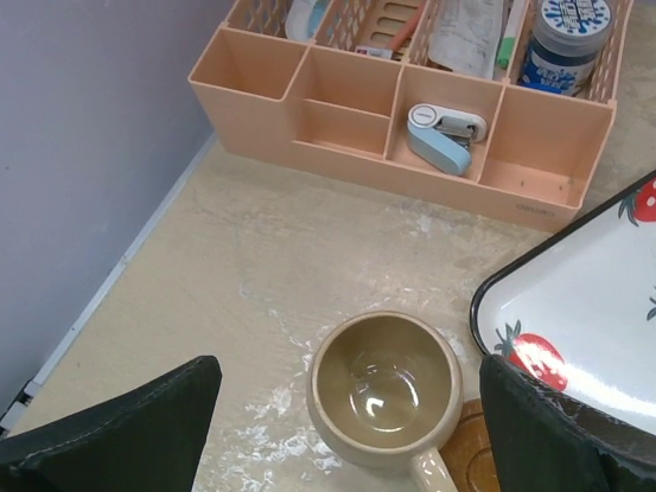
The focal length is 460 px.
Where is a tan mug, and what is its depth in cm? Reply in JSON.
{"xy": [384, 388], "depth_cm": 34.7}
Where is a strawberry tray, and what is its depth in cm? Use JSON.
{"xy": [606, 313], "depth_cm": 36.7}
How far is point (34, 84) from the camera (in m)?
0.333
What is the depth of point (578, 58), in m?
0.400
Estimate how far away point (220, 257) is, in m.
0.403
